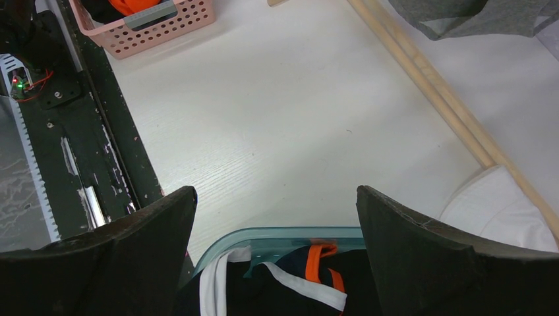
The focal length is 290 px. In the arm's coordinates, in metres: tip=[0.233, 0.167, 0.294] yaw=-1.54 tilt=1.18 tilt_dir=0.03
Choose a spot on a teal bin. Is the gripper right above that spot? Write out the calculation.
Teal bin: at (272, 241)
Where the gripper would land: (276, 226)
Error right in the image ≈ -0.005 m
Error up in the image ≈ -0.023 m
Image right, in the arm's axes = (cos(yaw), sin(yaw)) = (cos(-1.54), sin(-1.54)) = (0.031, -1.000)
Image up, in the arm's axes = (-sin(yaw), cos(yaw)) = (1.000, 0.031)
Move = error right · image right + error up · image up = -0.005 · (0.031, -1.000) + (-0.023) · (1.000, 0.031) = (-0.023, 0.004) m
New position = tip + move = (0.233, 0.167) + (-0.023, 0.004) = (0.210, 0.171) m
Length of the move = √((-0.023)² + 0.004²) = 0.023 m
Lined up (within 0.02 m)? 0.023 ≥ 0.02, so no
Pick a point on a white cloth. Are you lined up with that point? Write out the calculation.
White cloth: at (490, 210)
Where the gripper would land: (276, 226)
Error right in the image ≈ 0.302 m
Error up in the image ≈ 0.019 m
Image right, in the arm's axes = (cos(yaw), sin(yaw)) = (cos(-1.54), sin(-1.54)) = (0.031, -1.000)
Image up, in the arm's axes = (-sin(yaw), cos(yaw)) = (1.000, 0.031)
Move = error right · image right + error up · image up = 0.302 · (0.031, -1.000) + 0.019 · (1.000, 0.031) = (0.028, -0.301) m
New position = tip + move = (0.233, 0.167) + (0.028, -0.301) = (0.261, -0.134) m
Length of the move = √(0.028² + (-0.301)²) = 0.302 m
Lined up (within 0.02 m)? 0.302 ≥ 0.02, so no
